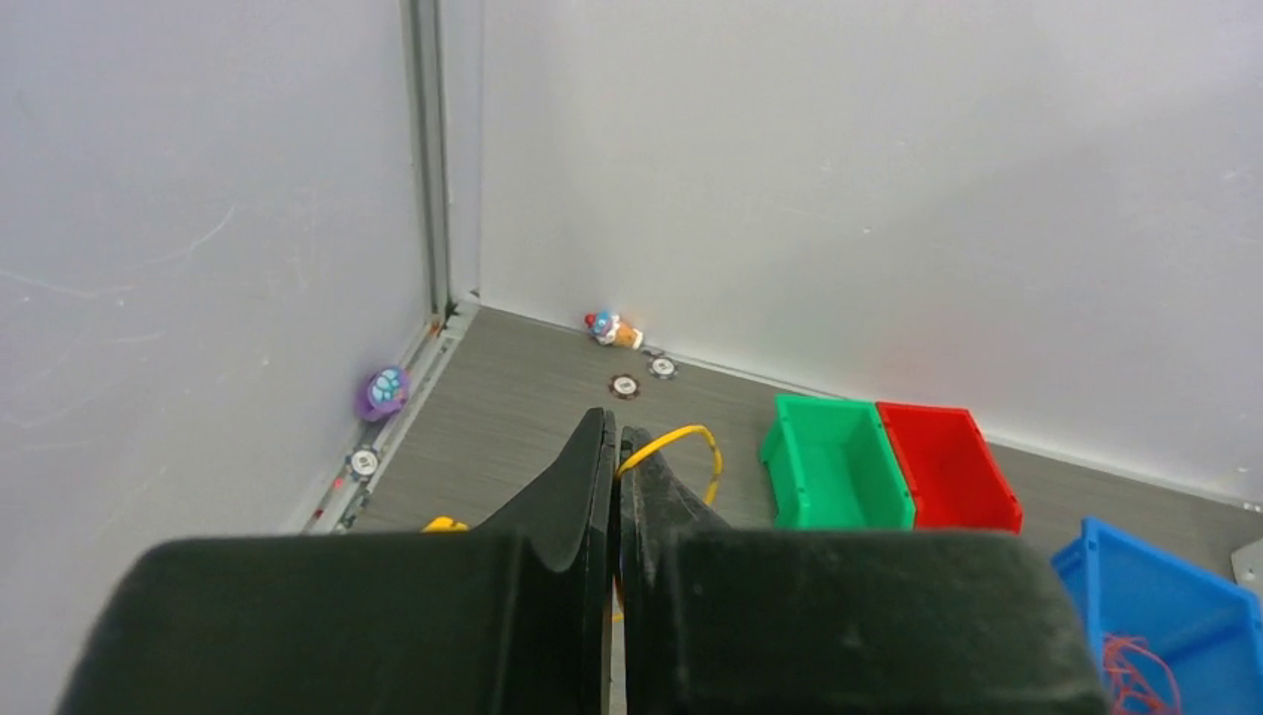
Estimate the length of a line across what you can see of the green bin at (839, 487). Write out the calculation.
Physical size ≈ 14.0 cm
Edges: (763, 461), (897, 461)
Size in pixels = 897 - 763 = 134 px
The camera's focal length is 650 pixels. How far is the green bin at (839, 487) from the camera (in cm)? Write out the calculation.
Distance = focal length · physical size / size in pixels = 650 · 14.0 / 134 = 67.9 cm
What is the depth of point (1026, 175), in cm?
62.3
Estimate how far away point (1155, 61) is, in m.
0.542
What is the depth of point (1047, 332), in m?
0.735
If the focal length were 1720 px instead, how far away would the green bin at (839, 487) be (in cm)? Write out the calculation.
Distance = focal length · physical size / size in pixels = 1720 · 14.0 / 134 = 179.7 cm
